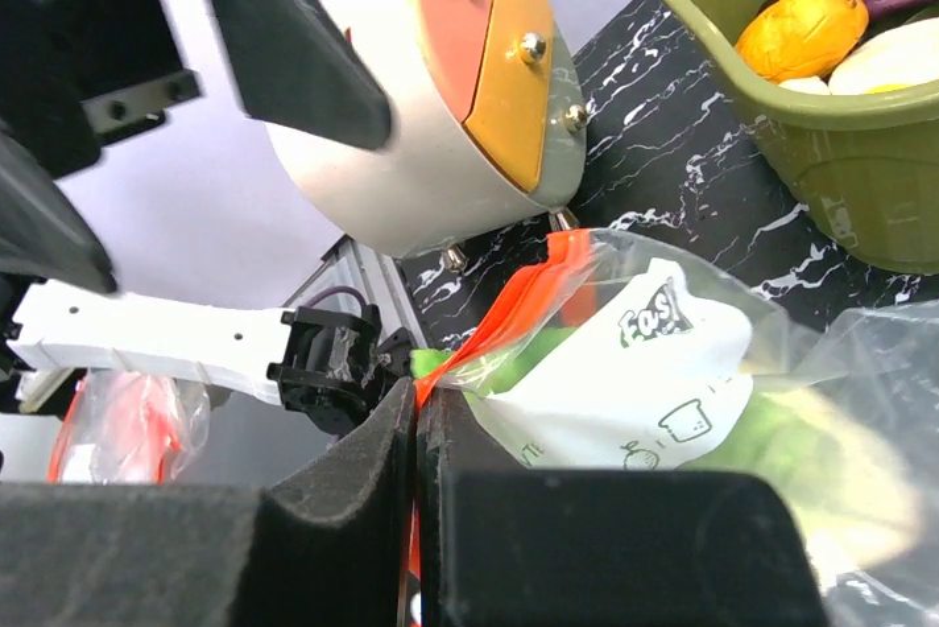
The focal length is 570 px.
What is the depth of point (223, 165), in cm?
65.5
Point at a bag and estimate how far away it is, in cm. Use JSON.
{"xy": [132, 438], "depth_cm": 71.5}
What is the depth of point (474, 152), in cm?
39.2
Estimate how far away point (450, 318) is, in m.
0.57
